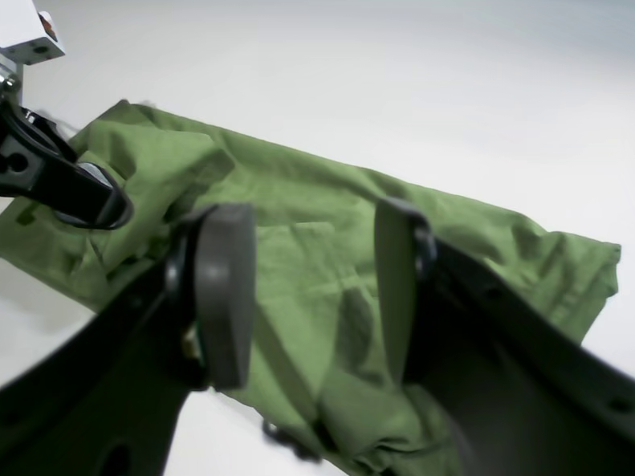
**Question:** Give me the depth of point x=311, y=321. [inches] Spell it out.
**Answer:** twelve inches

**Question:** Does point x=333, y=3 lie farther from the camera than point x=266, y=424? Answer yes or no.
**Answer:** yes

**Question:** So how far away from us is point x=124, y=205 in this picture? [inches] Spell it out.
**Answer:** twelve inches

